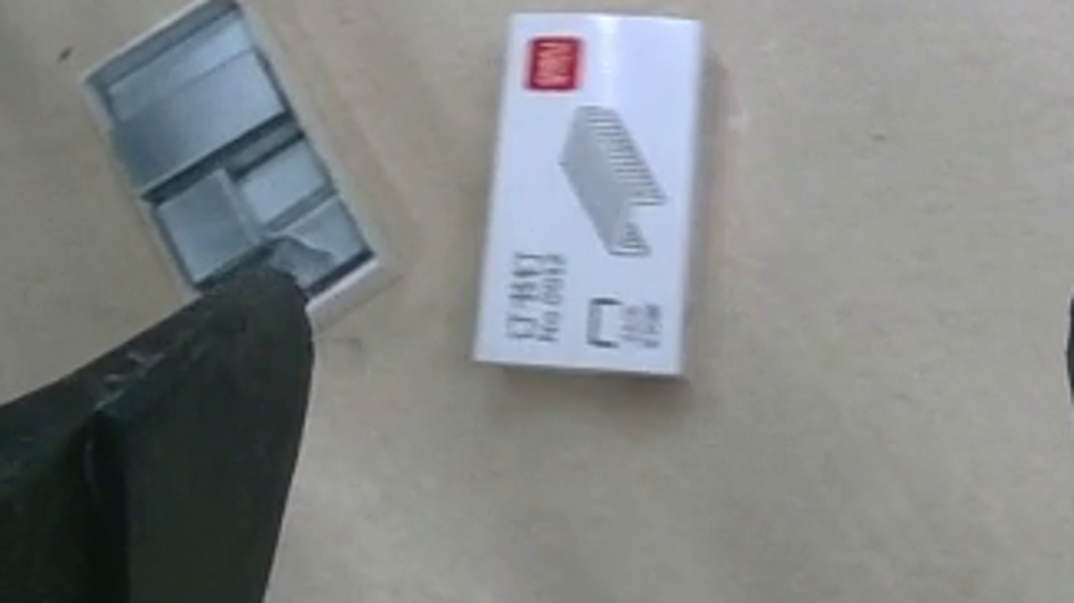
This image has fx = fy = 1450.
width across the small white box seen at (601, 74): 0.031 meters
real length of the small white box seen at (601, 74): 0.054 meters
